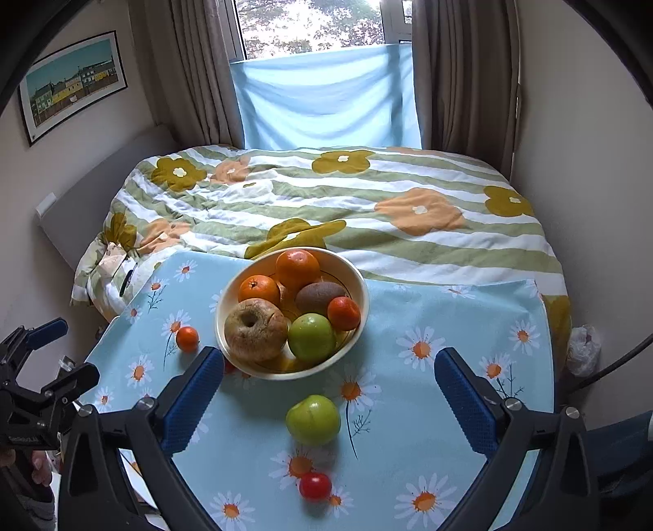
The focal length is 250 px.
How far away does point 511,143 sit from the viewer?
895 millimetres

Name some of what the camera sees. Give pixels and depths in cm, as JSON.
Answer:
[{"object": "large brownish pear", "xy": [256, 329], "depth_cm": 24.7}, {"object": "small tangerine", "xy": [187, 338], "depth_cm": 29.7}, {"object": "flowered duvet", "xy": [367, 204], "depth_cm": 80.8}, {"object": "green apple", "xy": [313, 419], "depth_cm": 19.9}, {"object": "cream bowl", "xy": [363, 286], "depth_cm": 30.7}]

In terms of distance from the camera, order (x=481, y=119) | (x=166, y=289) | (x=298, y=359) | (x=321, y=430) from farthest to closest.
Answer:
1. (x=481, y=119)
2. (x=166, y=289)
3. (x=298, y=359)
4. (x=321, y=430)

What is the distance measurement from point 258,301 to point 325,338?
0.272 ft

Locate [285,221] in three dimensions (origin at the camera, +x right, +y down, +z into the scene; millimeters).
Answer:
(-136, -187, 801)

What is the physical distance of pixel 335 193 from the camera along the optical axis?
2.865 feet

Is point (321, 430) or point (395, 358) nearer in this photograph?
point (321, 430)

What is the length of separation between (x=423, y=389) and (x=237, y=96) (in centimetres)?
176.8

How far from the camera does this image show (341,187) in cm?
89.3

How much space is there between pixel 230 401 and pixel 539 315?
0.433 metres

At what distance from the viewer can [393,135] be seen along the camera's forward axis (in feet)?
4.260

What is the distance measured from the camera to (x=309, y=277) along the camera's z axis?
0.325m

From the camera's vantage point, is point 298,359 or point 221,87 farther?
point 221,87

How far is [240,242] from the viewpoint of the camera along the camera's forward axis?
2.557 feet

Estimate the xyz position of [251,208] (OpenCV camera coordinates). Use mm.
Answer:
(-289, -265, 894)

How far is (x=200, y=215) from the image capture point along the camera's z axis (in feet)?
3.110

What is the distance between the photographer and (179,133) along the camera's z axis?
1.261m

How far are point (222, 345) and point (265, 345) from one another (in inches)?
2.79
